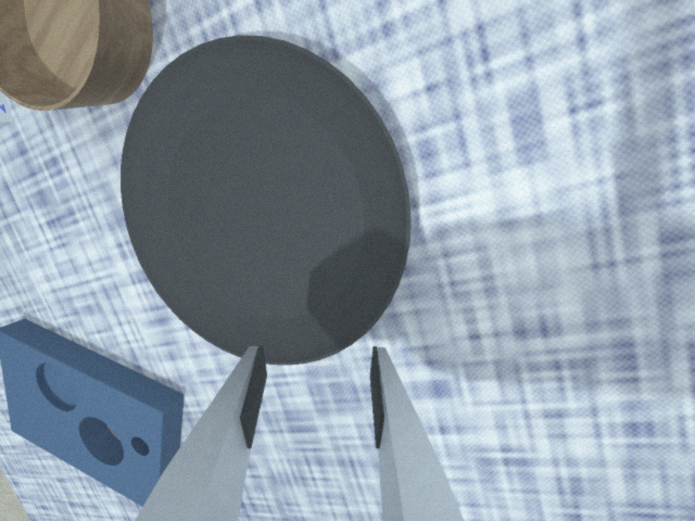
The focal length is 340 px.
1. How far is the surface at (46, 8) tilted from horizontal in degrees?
0
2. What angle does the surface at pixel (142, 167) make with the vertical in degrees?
67
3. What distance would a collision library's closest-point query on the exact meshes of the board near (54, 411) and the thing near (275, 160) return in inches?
2.3
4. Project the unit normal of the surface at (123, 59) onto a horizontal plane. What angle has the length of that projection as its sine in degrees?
78
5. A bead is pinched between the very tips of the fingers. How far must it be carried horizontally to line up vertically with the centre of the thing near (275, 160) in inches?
2.5
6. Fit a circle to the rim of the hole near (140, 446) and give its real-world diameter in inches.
0.6
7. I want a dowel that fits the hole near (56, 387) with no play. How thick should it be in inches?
1.4
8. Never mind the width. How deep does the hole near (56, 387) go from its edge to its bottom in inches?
0.2
